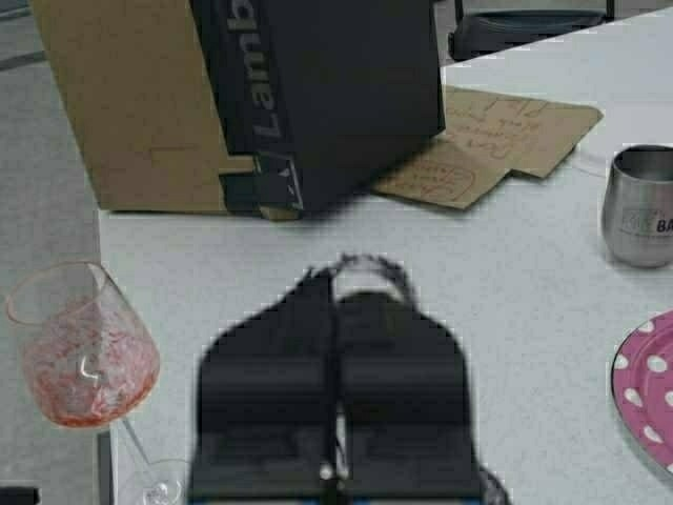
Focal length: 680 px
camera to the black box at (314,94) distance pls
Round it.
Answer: 71 centimeters
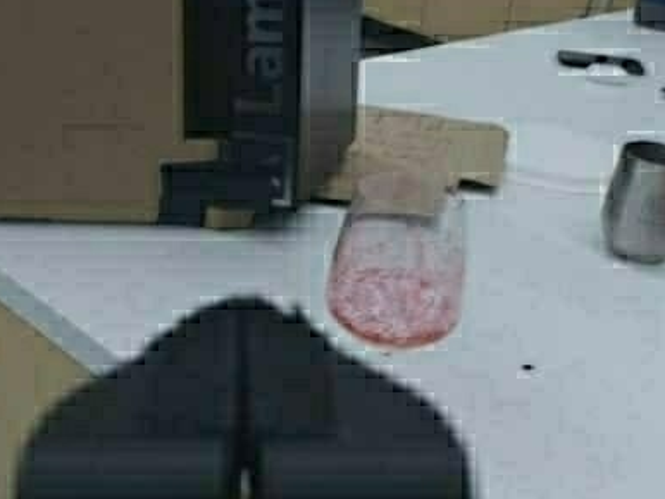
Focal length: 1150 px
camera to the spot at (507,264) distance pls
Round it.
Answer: 108 centimeters
